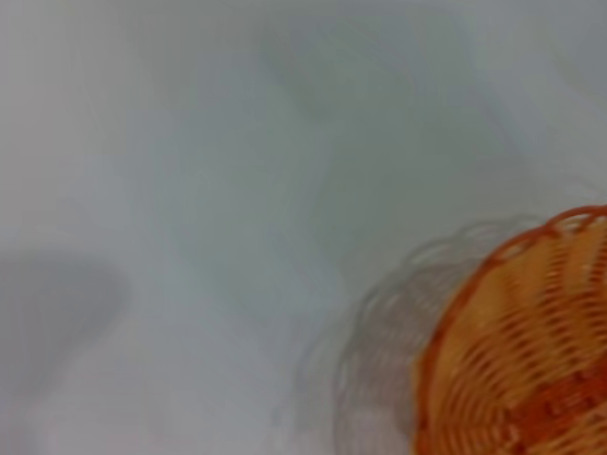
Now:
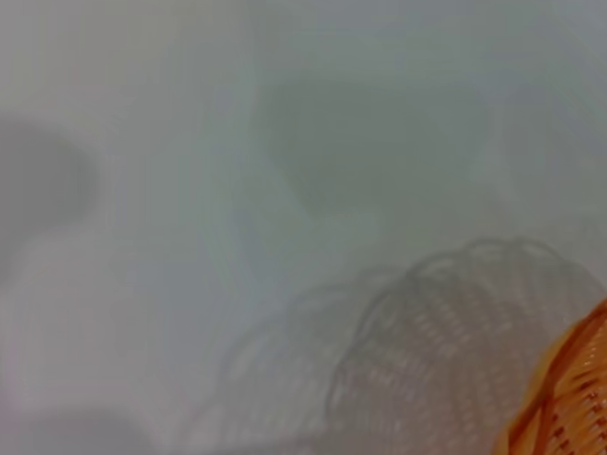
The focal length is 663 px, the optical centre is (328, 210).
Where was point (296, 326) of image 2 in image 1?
[327, 67]
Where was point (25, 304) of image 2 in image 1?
[143, 98]
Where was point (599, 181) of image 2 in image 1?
out of view
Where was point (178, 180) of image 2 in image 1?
out of view
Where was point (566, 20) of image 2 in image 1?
out of view
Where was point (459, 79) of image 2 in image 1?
out of view
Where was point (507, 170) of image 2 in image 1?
out of view
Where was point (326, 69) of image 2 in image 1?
out of view
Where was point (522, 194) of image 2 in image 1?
out of view
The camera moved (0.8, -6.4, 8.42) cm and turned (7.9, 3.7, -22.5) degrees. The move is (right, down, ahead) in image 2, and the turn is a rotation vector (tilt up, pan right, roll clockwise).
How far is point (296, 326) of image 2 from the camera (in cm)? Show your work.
Same point in image 1: (327, 67)
Lens distortion: small
Corrected for the turn = (327, 67) rotated by (-7.9, -3.7, 22.5) degrees = (322, 160)
Shift in y = 160 − 326 = -166 px
Pixels from centre = 160 − 210 = -50 px
Depth = (focal length × move down − pixels from centre × move ahead) ÷ shift = (663 × (-6.4) − (-50) × 8.42) ÷ (-166) = (-4243.2 − (-421)) ÷ (-166) = -3822.2 ÷ (-166) = 23.0 cm
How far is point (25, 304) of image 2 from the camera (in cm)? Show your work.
Same point in image 1: (143, 98)
Lens distortion: small
Corrected for the turn = (143, 98) rotated by (-7.9, -3.7, 22.5) degrees = (141, 117)
Shift in y = 117 − 304 = -187 px
Pixels from centre = 117 − 210 = -93 px
Depth = (focal length × move down − pixels from centre × move ahead) ÷ shift = (663 × (-6.4) − (-93) × 8.42) ÷ (-187) = (-4243.2 − (-783.06)) ÷ (-187) = -3460.14 ÷ (-187) = 18.5 cm
